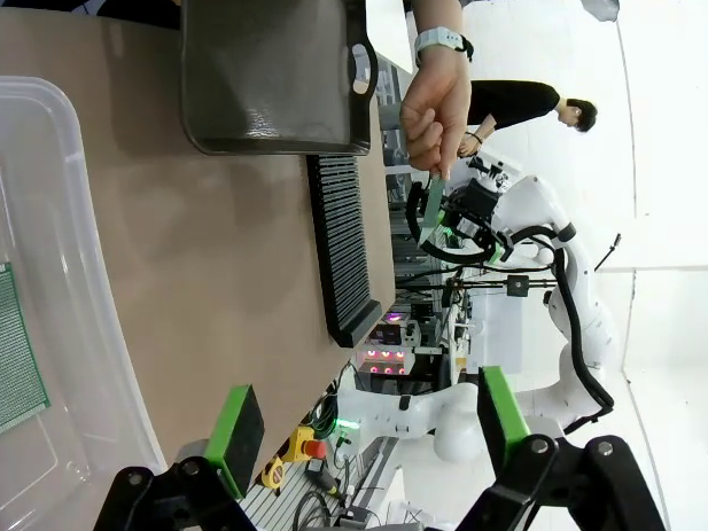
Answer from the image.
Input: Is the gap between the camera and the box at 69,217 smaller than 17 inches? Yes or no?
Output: Yes.
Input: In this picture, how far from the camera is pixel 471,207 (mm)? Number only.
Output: 631
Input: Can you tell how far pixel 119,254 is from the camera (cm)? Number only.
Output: 34.9
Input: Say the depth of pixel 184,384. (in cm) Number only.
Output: 42.2
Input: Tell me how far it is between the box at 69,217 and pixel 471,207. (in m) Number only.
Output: 0.553
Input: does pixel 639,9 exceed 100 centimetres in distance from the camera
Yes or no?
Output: Yes.
